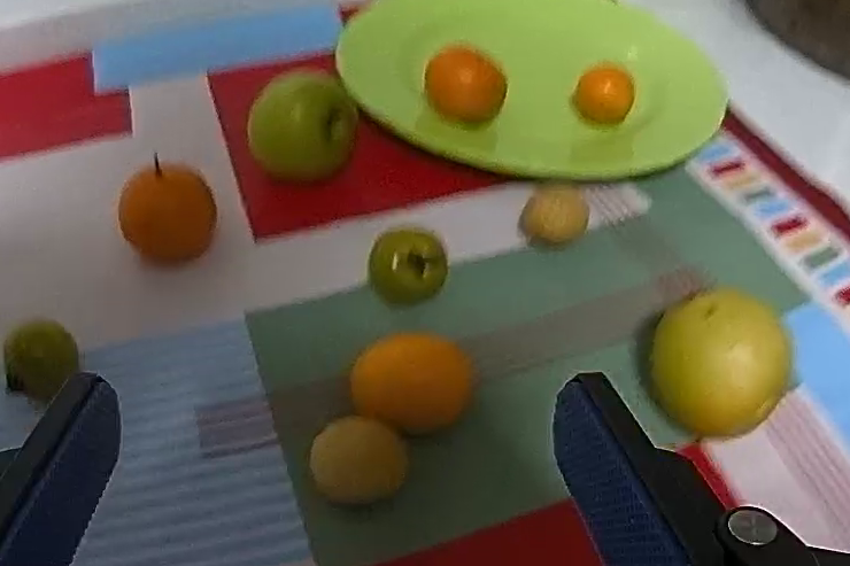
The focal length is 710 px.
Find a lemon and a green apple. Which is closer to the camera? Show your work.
Lemon: pixel (358, 459), depth ≈ 19.0 cm
Green apple: pixel (301, 123), depth ≈ 30.1 cm
Comparison: 19.0 < 30.1
Closer: lemon
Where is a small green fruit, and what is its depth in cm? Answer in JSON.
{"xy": [40, 358], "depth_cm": 22.0}
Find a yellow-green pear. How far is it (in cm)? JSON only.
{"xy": [720, 364], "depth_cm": 18.6}
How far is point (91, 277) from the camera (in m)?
0.280
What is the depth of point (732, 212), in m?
0.298
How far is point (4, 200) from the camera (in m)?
0.323
